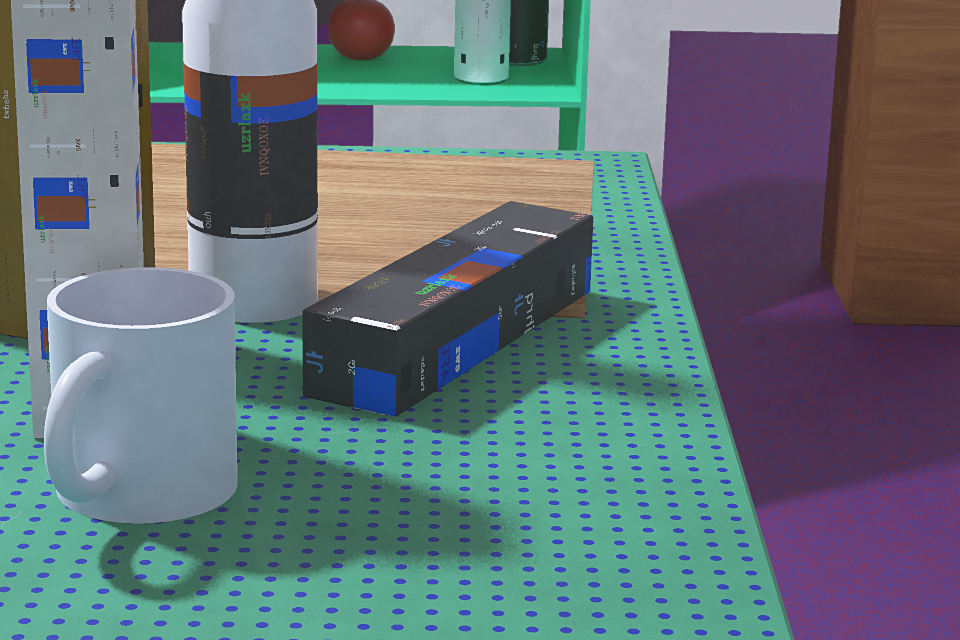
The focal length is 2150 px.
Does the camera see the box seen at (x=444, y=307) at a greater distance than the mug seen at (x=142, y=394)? Yes.
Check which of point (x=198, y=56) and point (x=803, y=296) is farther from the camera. Point (x=803, y=296).
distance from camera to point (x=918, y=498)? 288.5 centimeters.
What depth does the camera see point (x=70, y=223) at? 82.3 centimeters.
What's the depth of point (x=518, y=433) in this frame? 86.9 centimeters.
